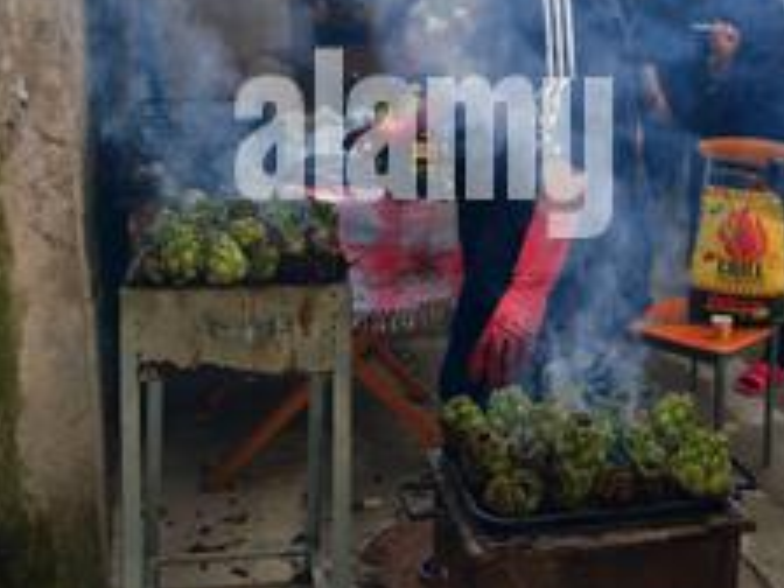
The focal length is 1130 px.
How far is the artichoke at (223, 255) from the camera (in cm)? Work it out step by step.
Endpoints: (223, 231), (223, 286)
Real span ≈ 15.6 cm
Span in the image = 286 - 231 = 55 px
Distance = focal length · real span / span in the image = 1130 · 15.6 / 55 = 320.5 cm
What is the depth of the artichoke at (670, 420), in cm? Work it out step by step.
Endpoints: (646, 420), (700, 420)
Real span ≈ 15.3 cm
Span in the image = 700 - 646 = 54 px
Distance = focal length · real span / span in the image = 1130 · 15.3 / 54 = 320.2 cm
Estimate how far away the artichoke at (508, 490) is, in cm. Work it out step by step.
Endpoints: (482, 493), (542, 493)
Real span ≈ 15.7 cm
Span in the image = 542 - 482 = 60 px
Distance = focal length · real span / span in the image = 1130 · 15.7 / 60 = 295.7 cm
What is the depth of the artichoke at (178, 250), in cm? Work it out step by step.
Endpoints: (179, 222), (178, 286)
Real span ≈ 18.2 cm
Span in the image = √((179 - 178)² + (286 - 222)²) = 64 px
Distance = focal length · real span / span in the image = 1130 · 18.2 / 64 = 321.3 cm
